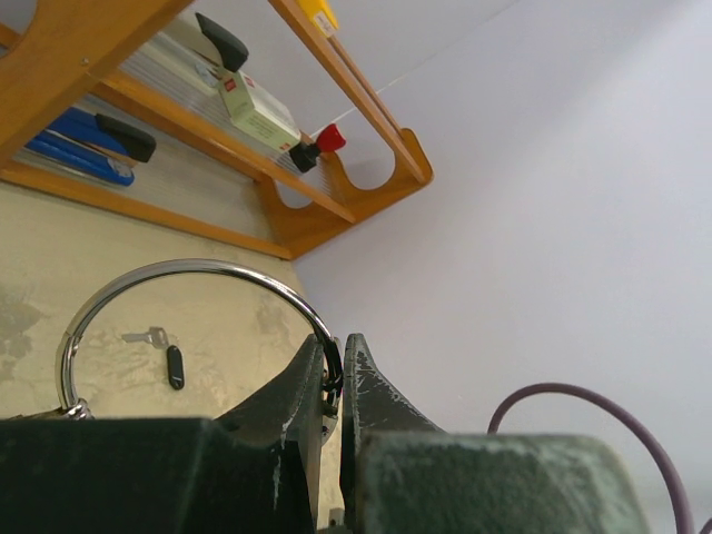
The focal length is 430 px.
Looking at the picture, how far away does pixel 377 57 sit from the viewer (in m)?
0.740

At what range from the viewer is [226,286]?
0.601 metres

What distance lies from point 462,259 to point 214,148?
45.9 cm

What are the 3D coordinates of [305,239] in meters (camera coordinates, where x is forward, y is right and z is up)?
(0.771, -0.100, 0.055)

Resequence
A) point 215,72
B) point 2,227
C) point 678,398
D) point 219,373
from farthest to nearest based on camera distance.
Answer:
point 678,398 > point 219,373 > point 215,72 > point 2,227

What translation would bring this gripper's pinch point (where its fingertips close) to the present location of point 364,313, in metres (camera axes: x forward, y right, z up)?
(0.652, 0.013, -0.053)

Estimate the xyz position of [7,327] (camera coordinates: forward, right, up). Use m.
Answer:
(0.325, -0.270, -0.043)

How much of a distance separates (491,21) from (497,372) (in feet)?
2.033

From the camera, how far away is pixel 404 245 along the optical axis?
78.6cm

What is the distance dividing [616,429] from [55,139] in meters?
0.830

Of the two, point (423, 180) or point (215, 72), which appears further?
point (423, 180)

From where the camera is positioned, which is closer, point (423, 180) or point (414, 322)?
point (423, 180)

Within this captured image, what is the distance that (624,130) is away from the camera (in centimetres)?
69.0

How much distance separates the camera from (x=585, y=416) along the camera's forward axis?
679mm

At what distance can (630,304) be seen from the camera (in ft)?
2.207

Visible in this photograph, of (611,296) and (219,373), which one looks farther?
(611,296)

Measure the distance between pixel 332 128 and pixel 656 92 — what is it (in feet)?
1.723

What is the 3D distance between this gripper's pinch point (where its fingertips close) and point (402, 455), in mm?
116

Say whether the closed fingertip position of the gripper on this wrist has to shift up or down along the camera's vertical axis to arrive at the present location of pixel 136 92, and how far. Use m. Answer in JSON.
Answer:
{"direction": "up", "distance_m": 0.163}

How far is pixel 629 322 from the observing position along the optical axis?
2.203 ft

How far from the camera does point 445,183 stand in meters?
0.771

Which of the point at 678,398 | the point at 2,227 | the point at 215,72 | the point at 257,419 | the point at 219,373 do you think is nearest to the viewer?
the point at 257,419

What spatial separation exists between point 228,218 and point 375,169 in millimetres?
296

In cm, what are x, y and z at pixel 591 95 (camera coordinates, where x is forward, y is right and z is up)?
(70.9, 38.0, 29.0)

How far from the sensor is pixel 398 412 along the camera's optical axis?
8.2 cm

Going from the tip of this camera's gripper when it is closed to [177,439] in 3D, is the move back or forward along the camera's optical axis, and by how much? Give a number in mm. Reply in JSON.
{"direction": "back", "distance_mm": 115}

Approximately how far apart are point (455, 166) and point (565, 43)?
0.890ft
